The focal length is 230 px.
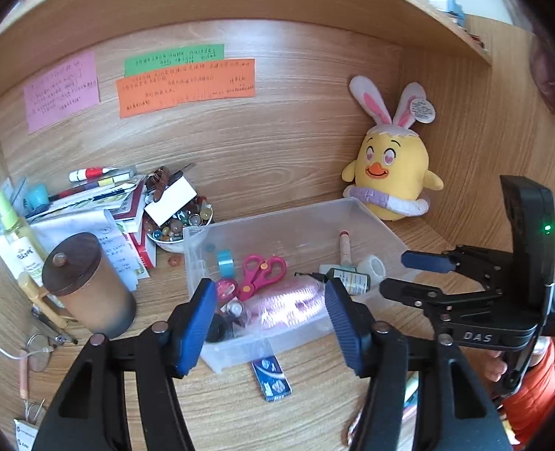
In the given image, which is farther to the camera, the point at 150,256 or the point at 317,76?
the point at 317,76

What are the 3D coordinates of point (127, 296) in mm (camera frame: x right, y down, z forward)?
(-188, 90, 231)

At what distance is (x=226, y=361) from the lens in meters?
0.188

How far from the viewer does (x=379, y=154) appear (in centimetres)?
35.6

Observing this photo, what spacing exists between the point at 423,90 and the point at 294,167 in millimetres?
315

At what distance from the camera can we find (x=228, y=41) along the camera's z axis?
243 millimetres

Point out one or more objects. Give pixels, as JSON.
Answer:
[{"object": "shelf", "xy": [437, 19]}]

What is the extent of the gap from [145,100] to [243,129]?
0.164 metres

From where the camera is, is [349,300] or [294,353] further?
[294,353]

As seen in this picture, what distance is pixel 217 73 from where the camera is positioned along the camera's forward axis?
0.885ft

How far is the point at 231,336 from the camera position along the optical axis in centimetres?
16.3

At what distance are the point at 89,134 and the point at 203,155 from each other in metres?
0.197

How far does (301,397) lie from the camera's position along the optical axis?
0.183m

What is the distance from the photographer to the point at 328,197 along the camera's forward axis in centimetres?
48.1

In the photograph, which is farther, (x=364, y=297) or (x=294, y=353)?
(x=294, y=353)

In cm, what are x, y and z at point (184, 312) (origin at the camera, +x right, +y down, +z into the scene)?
(-3.9, 3.7, 8.6)

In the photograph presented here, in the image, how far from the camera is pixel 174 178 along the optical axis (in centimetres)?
28.4

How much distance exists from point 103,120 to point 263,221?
0.288m
